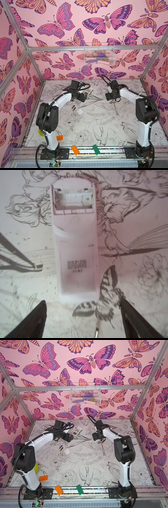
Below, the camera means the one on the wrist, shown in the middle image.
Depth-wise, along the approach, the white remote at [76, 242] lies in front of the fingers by 4.8 cm.
